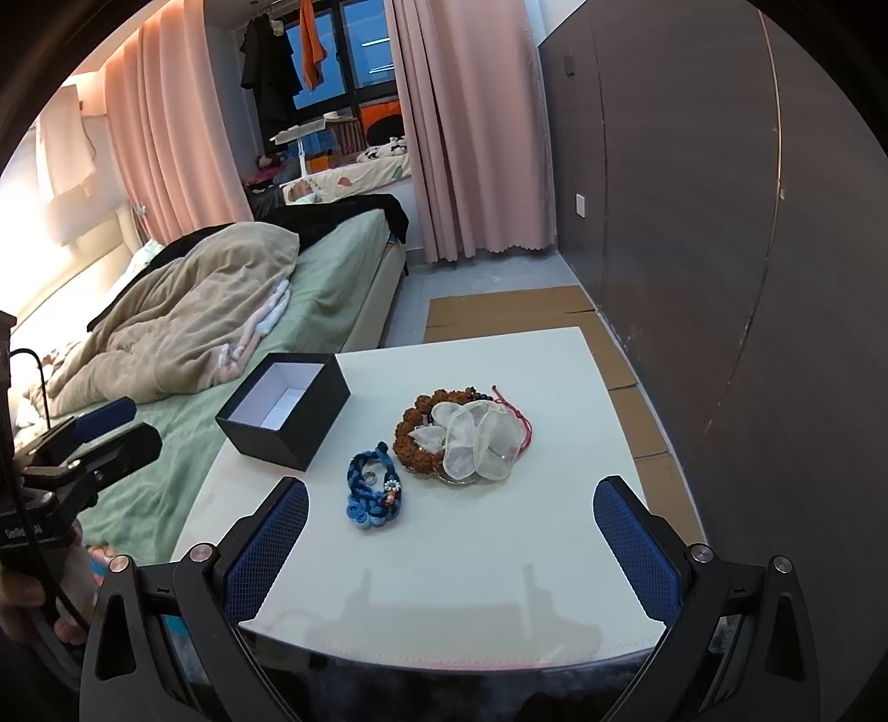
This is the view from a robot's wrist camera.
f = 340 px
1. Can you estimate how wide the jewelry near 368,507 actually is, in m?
0.045 meters
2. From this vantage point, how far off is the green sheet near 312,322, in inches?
25.9 inches
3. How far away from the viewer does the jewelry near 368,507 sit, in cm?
25.7 centimeters
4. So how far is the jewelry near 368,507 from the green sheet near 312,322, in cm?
50.6 centimeters
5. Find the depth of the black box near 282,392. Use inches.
15.9 inches
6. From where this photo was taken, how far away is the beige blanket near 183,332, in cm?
48.2 centimeters
